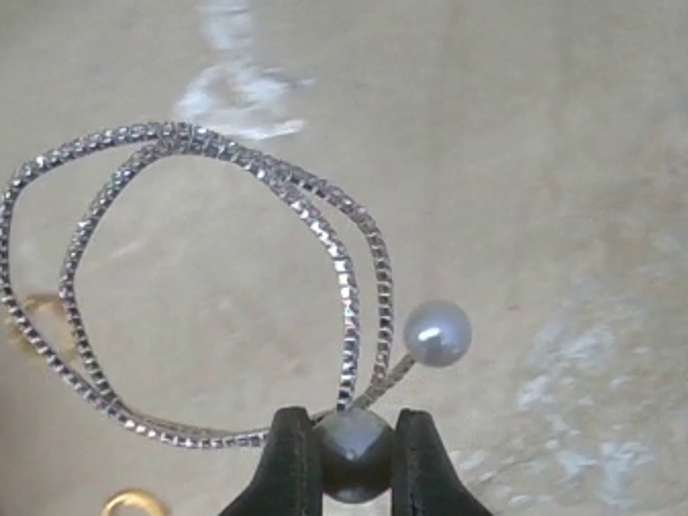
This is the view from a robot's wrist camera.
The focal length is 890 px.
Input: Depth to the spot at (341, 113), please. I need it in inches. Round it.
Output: 9
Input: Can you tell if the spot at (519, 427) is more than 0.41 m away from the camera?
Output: No.
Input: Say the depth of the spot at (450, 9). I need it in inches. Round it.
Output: 8
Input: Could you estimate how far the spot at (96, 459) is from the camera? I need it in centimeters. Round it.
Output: 27
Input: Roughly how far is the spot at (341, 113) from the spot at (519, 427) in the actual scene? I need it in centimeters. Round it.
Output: 9
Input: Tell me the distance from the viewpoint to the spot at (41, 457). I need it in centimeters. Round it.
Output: 28
